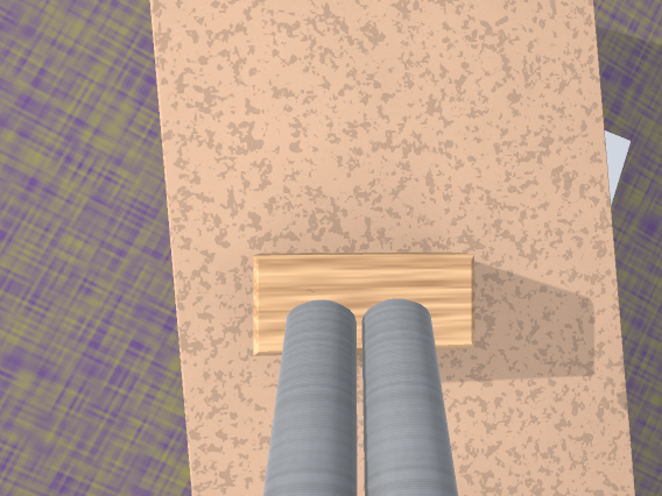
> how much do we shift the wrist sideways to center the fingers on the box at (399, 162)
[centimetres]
1.3 right
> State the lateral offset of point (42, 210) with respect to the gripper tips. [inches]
5.8 left
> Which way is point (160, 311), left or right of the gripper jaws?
left
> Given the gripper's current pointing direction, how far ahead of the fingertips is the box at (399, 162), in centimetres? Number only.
6.9
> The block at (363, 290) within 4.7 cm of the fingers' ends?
yes
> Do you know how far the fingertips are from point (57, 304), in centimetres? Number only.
19.2
